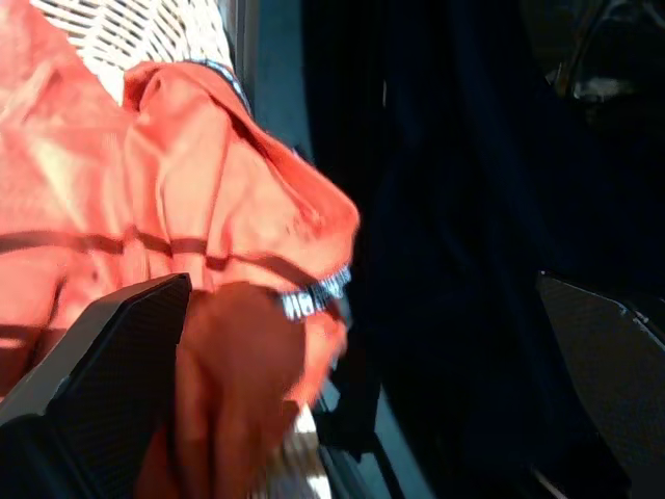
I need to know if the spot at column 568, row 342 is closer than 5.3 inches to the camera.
yes
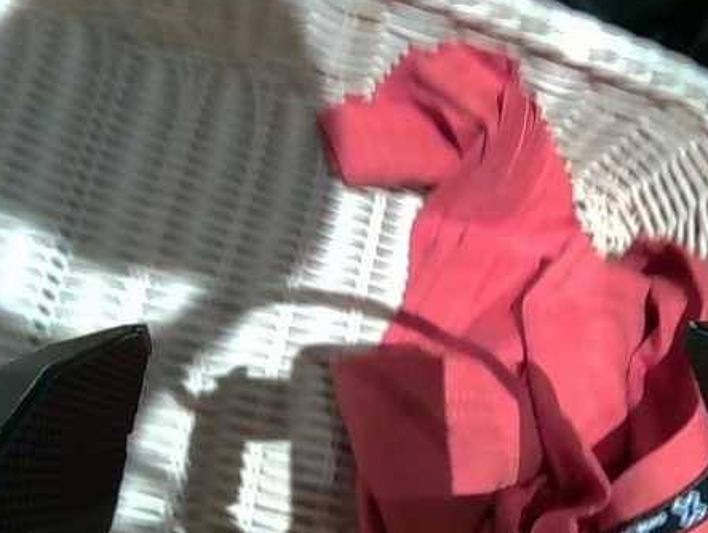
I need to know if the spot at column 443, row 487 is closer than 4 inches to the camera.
no
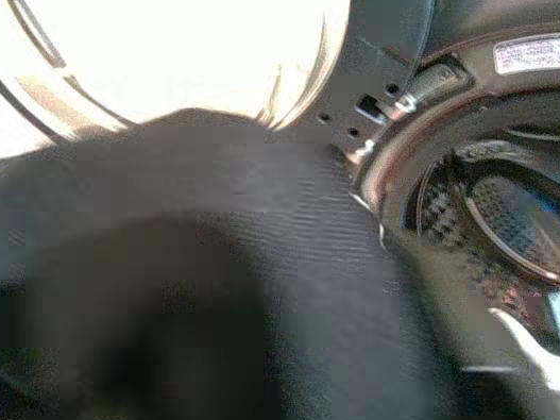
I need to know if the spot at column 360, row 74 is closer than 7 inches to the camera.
no
